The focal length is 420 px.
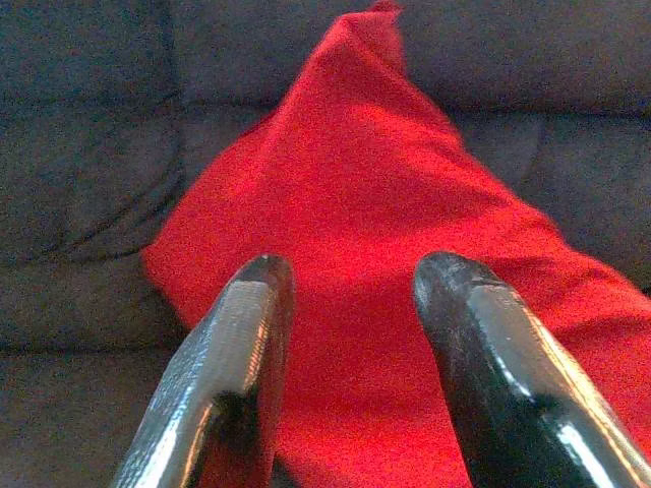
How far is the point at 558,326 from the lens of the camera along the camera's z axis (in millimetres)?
349

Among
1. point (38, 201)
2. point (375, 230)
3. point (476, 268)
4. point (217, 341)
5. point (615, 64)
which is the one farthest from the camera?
point (38, 201)

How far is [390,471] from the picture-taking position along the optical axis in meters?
0.335

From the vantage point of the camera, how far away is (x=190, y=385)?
0.183ft

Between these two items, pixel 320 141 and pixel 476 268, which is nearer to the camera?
pixel 476 268

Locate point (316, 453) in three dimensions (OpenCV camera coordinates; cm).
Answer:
(-1.2, 18.6, 36.7)

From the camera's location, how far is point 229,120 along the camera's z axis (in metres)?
0.458

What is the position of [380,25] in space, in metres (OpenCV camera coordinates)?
(0.046, -0.201, 0.371)

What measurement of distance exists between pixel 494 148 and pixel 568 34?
0.125 metres

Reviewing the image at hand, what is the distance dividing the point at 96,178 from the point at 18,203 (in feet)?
0.297

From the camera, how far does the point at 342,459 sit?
0.355 metres

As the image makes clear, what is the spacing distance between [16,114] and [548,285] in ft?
1.877

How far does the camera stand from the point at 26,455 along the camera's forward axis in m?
0.405

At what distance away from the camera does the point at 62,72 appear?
43.3 centimetres

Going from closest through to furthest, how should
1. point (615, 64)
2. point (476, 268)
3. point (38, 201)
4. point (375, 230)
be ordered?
point (476, 268), point (375, 230), point (615, 64), point (38, 201)

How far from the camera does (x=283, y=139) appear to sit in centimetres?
37.0

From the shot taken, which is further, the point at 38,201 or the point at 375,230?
the point at 38,201

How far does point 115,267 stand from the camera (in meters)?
0.486

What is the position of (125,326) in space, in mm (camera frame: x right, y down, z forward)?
(-249, 98, 498)

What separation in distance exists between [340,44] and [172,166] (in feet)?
0.794

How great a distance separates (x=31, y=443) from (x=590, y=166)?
661 mm

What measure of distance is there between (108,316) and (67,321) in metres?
0.050
